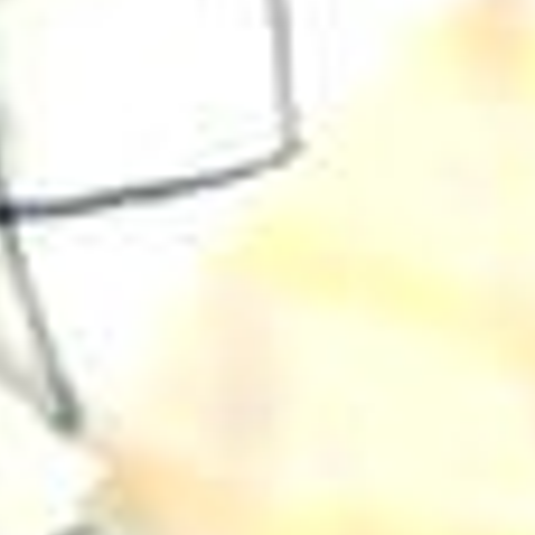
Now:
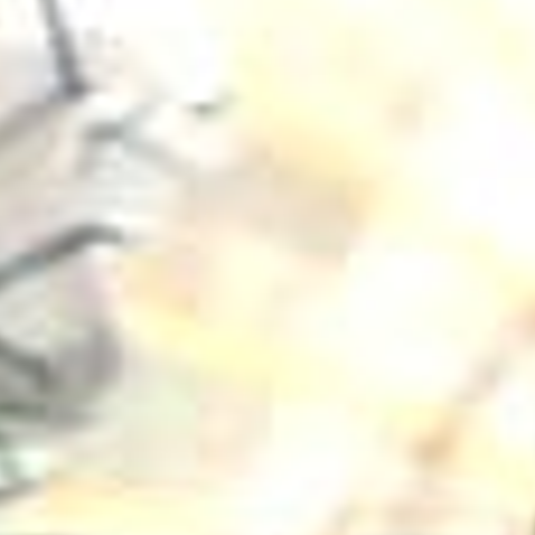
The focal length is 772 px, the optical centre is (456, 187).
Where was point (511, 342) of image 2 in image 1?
out of view
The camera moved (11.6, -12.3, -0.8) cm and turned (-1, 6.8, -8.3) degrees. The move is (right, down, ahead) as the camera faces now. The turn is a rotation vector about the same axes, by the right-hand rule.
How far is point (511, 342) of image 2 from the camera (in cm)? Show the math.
Match in image 1: out of view, so can't triangulate
Depth ≈ 26.9 cm
